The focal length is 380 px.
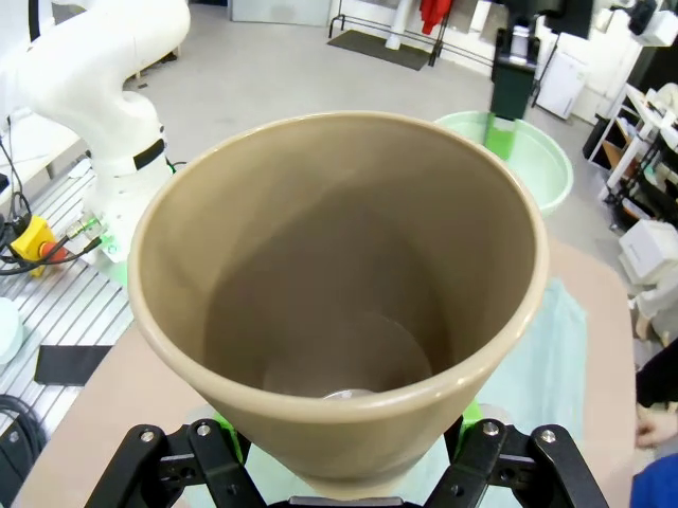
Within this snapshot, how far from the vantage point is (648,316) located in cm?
155.9

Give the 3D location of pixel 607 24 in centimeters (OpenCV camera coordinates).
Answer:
(225.6, -204.0, 225.9)

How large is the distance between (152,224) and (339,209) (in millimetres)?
63

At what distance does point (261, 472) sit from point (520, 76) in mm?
350

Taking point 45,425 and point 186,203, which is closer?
point 186,203

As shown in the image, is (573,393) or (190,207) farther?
(573,393)

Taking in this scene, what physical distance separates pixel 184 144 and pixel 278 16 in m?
2.35

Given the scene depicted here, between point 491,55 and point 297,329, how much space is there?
151.15 inches

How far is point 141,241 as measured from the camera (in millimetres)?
77

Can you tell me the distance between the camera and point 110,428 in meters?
0.29

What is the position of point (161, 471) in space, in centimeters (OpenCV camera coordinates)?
(-5.0, 5.8, 8.7)

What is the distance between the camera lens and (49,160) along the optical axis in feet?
2.06

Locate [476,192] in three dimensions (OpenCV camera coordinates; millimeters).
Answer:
(35, -19, 97)

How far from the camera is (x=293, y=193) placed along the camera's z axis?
0.12m

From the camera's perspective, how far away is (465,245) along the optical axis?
0.11m

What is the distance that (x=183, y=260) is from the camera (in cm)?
9.5

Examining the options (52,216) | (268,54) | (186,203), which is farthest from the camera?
(268,54)

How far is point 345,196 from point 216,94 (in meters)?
2.59

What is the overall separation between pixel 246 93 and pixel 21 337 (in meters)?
2.30

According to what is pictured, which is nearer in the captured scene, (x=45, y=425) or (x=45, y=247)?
(x=45, y=425)

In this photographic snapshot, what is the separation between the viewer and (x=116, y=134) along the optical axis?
16.07 inches

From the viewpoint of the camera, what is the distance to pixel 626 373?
15.86 inches

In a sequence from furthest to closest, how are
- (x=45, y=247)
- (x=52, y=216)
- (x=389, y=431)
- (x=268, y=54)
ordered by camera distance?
(x=268, y=54), (x=52, y=216), (x=45, y=247), (x=389, y=431)
